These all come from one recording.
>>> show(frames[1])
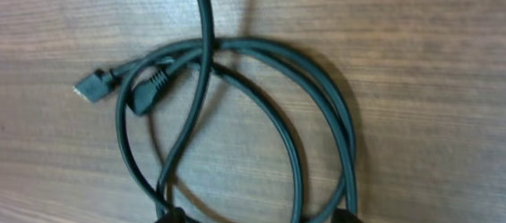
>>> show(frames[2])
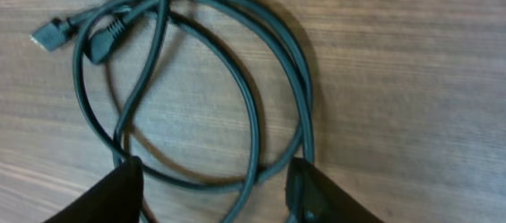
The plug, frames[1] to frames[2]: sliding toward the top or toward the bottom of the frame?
toward the top

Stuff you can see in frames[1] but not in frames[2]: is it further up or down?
up

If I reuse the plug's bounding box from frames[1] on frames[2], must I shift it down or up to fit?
up

